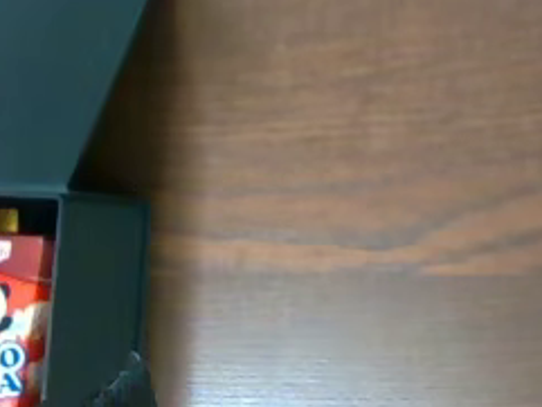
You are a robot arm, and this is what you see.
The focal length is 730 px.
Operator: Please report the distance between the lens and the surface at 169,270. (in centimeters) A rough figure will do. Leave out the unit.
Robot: 46
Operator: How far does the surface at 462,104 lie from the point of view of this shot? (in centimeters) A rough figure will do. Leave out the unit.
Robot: 40
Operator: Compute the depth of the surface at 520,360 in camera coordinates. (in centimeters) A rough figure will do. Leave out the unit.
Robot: 38
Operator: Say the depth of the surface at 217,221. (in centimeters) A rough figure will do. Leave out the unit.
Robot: 45
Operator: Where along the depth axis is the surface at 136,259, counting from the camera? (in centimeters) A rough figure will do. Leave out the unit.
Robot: 45
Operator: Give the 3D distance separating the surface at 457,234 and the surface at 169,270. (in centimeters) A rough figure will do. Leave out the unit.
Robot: 17
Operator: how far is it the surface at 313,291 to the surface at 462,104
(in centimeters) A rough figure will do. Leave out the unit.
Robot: 14
